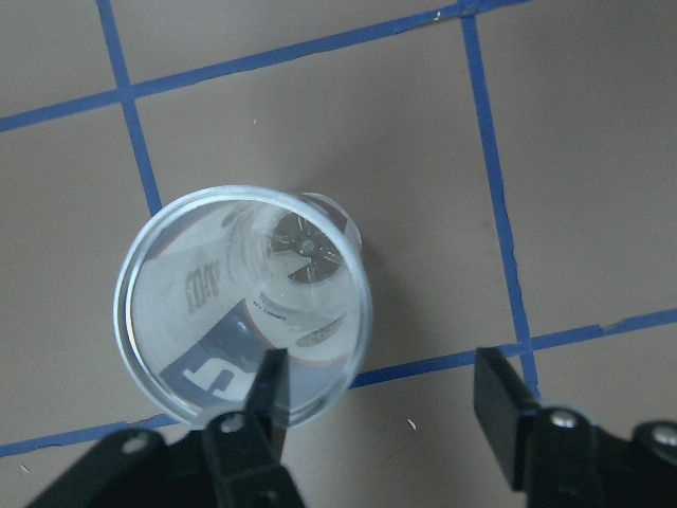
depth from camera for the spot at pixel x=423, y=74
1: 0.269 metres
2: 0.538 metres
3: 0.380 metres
3
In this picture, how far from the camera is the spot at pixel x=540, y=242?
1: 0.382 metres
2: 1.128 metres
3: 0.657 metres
1
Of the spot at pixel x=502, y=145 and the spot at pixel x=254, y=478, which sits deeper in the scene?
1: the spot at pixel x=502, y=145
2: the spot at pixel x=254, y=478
1
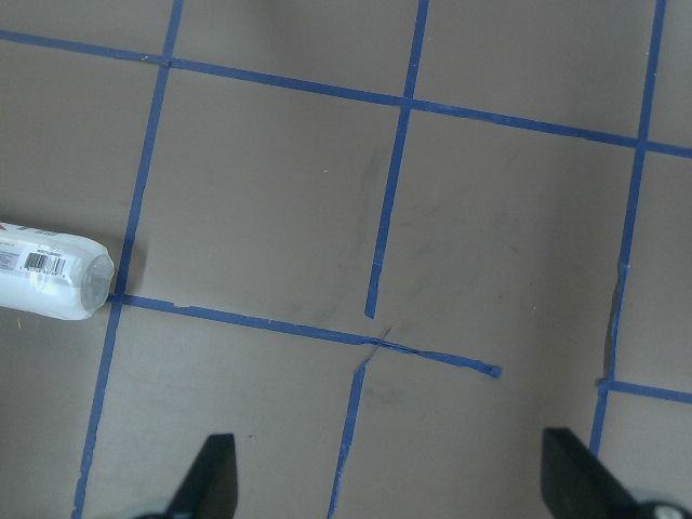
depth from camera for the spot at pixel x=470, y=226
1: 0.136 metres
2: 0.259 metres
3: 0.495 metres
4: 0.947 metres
3
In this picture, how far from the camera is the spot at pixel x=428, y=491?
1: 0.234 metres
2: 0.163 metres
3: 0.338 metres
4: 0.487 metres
4
